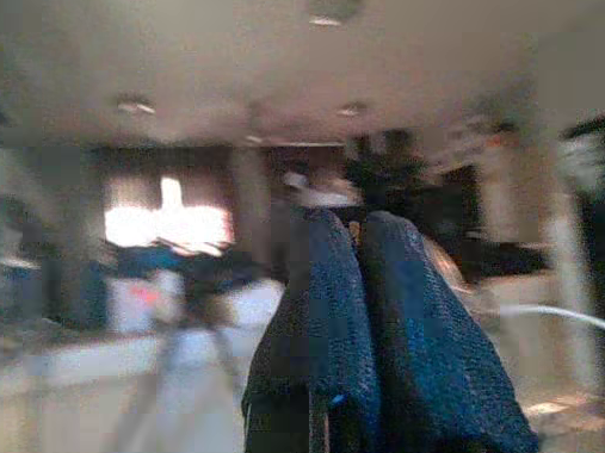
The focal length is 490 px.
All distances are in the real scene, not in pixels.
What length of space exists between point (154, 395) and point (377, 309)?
1.693ft

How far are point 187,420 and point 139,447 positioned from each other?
54 mm

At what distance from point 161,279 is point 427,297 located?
53.5 centimetres

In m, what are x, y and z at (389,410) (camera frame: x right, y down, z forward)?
(0.011, 0.022, 0.059)

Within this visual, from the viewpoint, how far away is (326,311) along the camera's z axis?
0.215 ft

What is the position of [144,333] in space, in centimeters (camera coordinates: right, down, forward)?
(-17.9, 12.1, 55.7)

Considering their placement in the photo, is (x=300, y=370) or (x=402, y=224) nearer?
(x=300, y=370)

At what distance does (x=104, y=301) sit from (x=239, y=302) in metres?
0.169

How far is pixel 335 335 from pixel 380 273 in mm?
15

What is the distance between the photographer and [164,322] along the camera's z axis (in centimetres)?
55.2

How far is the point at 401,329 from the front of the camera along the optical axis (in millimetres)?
63

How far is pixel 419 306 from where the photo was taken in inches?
2.55

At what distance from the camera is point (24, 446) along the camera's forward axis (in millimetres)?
485

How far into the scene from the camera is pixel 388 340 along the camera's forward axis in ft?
0.208

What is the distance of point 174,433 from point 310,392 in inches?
20.89

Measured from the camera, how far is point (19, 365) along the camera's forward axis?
490 millimetres

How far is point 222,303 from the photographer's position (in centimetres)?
57.1

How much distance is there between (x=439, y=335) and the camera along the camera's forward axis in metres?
0.062

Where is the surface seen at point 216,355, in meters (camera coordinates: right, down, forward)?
(-0.097, 0.147, 0.556)
